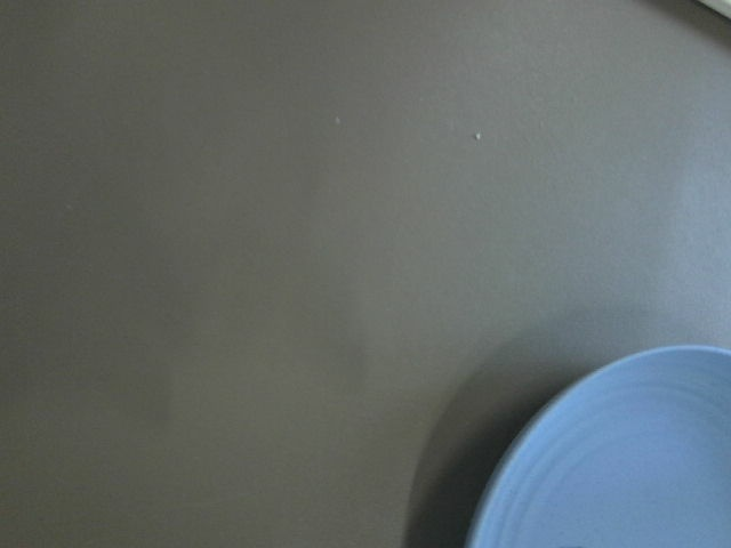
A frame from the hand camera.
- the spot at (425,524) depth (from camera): 228mm
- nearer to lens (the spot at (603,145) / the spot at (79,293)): the spot at (79,293)
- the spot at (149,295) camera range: 203mm
